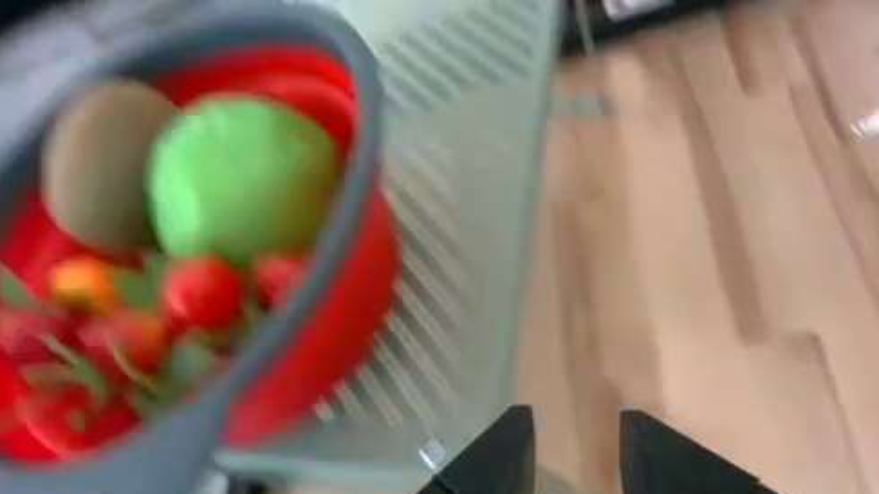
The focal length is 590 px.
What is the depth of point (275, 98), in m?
0.248
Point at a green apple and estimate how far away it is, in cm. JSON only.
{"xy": [242, 163], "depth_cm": 20.6}
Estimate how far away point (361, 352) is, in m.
0.226
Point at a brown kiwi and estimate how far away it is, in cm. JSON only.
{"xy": [98, 143], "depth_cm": 22.9}
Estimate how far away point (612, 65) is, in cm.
45.5
